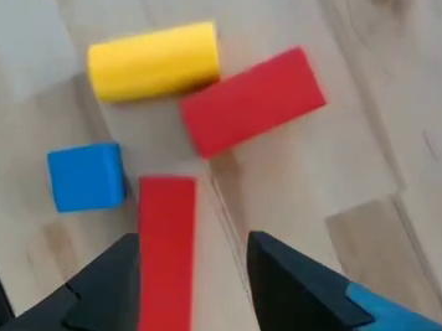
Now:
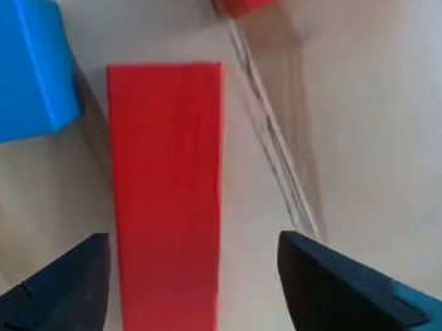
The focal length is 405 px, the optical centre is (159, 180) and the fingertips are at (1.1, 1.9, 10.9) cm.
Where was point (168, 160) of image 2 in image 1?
[166, 224]
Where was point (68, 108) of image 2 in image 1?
[119, 195]
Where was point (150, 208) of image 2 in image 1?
[156, 249]
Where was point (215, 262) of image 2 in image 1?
[190, 286]
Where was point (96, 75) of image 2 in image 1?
[134, 180]
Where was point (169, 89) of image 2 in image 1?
[169, 189]
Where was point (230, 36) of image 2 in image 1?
[203, 165]
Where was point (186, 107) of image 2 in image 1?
[177, 198]
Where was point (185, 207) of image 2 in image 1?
[174, 249]
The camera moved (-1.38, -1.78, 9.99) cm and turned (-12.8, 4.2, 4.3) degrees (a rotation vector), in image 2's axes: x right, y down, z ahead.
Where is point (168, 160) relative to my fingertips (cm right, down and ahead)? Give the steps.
In image 1: (166, 224)
Lens distortion: small
With the camera's turn undone = (166, 224) rotated by (12.8, -4.2, -4.3) degrees = (136, 134)
Disparity in x = 136 - 168 = -32 px
Pixels from centre = 136 - 159 = -23 px
Depth = (focal length * move right - pixels from centre * move ahead) / disparity = (405 * (-1.38) - (-23) * 9.99) / (-32) = (-558.9 - (-229.77)) / (-32) = -329.13 / (-32) = 10.3 cm
Right of the camera = (x - centre x) * depth / focal length = (168 - 159) * 10.3 / 405 = 0.2 cm
Down from the camera = (y - centre y) * depth / focal length = (160 - 180) * 10.3 / 405 = -0.5 cm
Offset = (right, down, depth) - fingertips = (0.2, -0.5, 10.3) - (1.1, 1.9, 10.9) = (-0.9, -2.4, -0.6) cm
Between the fingers? no
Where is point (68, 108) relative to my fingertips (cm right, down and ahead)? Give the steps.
In image 1: (119, 195)
Lens distortion: small
With the camera's turn undone = (119, 195) rotated by (12.8, -4.2, -4.3) degrees = (86, 108)
Disparity in x = 86 - 68 = 18 px
Pixels from centre = 86 - 159 = -73 px
Depth = (focal length * move right - pixels from centre * move ahead) / disparity = (405 * (-1.38) - (-73) * 9.99) / 18 = (-558.9 - (-729.27)) / 18 = 170.37 / 18 = 9.5 cm
Right of the camera = (x - centre x) * depth / focal length = (68 - 159) * 9.5 / 405 = -2.1 cm
Down from the camera = (y - centre y) * depth / focal length = (108 - 180) * 9.5 / 405 = -1.7 cm
Offset = (right, down, depth) - fingertips = (-2.1, -1.7, 9.5) - (1.1, 1.9, 10.9) = (-3.2, -3.6, -1.4) cm
Between the fingers? no
